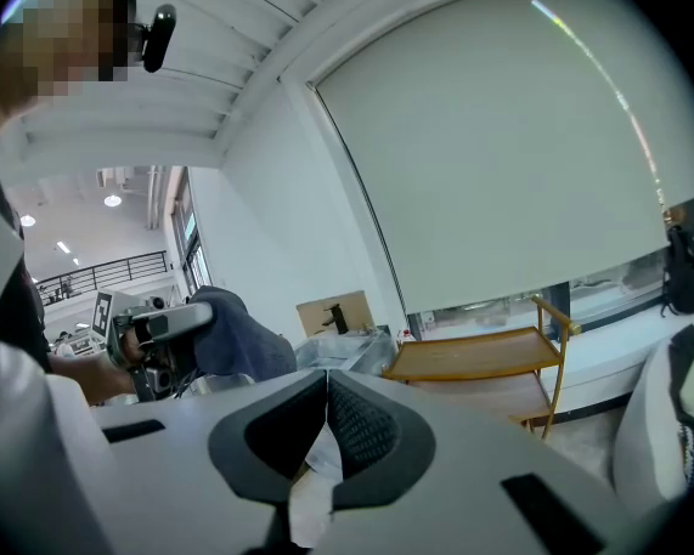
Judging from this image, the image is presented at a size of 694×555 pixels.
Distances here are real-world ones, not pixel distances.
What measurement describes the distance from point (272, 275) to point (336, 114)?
1355 millimetres

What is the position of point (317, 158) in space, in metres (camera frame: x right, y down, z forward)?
(-0.164, -0.717, 0.988)

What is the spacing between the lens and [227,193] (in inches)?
65.78

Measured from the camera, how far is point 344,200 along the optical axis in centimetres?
96.4

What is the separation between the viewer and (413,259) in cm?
105.9

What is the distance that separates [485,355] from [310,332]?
111.0cm

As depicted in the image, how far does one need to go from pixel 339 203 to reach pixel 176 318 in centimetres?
96.2

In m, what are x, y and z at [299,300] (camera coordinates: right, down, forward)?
(-0.355, 0.174, 1.341)

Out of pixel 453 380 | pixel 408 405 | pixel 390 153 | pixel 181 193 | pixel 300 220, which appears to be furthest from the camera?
pixel 181 193

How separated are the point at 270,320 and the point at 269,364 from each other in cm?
163.6

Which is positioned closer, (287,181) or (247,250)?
(287,181)

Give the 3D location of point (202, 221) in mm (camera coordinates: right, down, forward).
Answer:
(-2171, -871, 2253)

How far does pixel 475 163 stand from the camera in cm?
76.8

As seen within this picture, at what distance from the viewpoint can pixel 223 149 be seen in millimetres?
1517

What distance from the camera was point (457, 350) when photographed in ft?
2.39

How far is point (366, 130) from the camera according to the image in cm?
102.4

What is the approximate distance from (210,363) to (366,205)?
44.65 inches

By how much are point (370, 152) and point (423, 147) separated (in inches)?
13.19

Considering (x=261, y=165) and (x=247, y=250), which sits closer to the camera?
(x=261, y=165)

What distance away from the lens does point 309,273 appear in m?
1.23

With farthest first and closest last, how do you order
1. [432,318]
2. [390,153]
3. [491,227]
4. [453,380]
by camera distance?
[432,318] → [390,153] → [491,227] → [453,380]

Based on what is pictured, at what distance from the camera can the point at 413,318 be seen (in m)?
1.23
